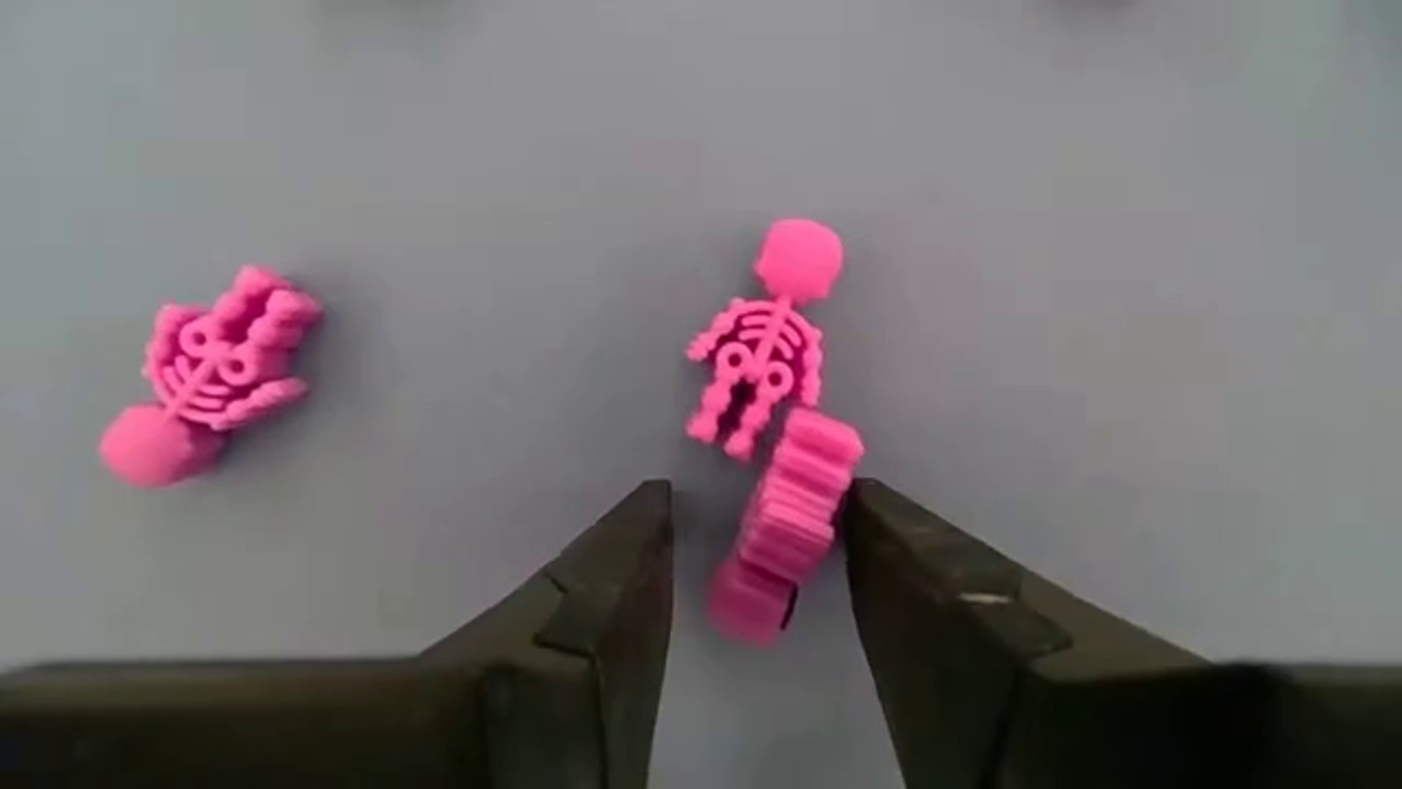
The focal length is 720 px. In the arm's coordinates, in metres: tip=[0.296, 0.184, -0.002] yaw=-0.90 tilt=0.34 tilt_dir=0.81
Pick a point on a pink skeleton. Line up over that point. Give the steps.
Pink skeleton: at (783, 527)
Going straight down, the gripper lands at: (767, 517)
Gap right in the picture: about 0.001 m
Gap up in the picture: about 0.002 m
Picture right, in the arm's axes = (cos(yaw), sin(yaw)) = (cos(-0.90), sin(-0.90)) = (0.622, -0.783)
Picture up, in the arm's axes = (-sin(yaw), cos(yaw)) = (0.783, 0.622)
Move = gap right * picture right + gap up * picture up = 0.001 * (0.622, -0.783) + 0.002 * (0.783, 0.622) = (0.002, 0.000) m
Goal = tip + move = (0.296, 0.184) + (0.002, 0.000) = (0.298, 0.184) m
Distance to move = sqrt(0.002^2 + 0.000^2) = 0.002 m
Already lined up (within 0.02 m)? 0.002 < 0.02, so yes
